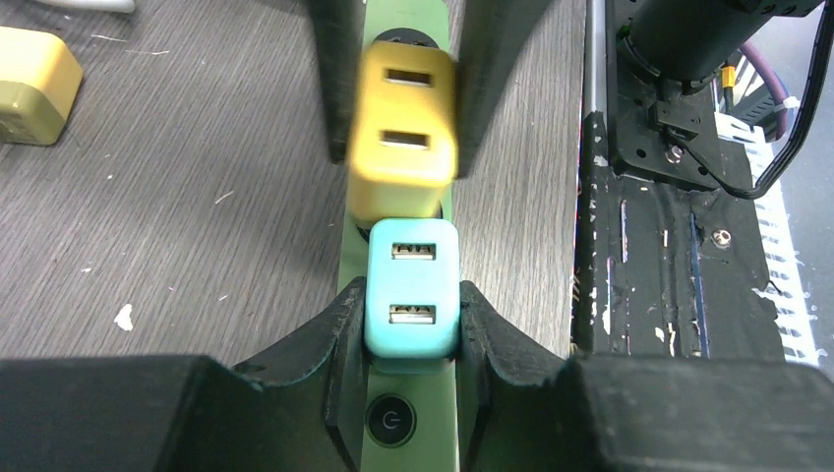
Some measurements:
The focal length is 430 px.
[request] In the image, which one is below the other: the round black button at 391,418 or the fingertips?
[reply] the round black button at 391,418
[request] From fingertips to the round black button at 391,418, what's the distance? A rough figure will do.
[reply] about 44mm
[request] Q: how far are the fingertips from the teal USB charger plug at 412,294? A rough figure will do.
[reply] about 36mm
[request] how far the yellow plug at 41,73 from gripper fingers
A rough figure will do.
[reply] about 183mm
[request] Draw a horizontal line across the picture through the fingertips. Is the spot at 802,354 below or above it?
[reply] below
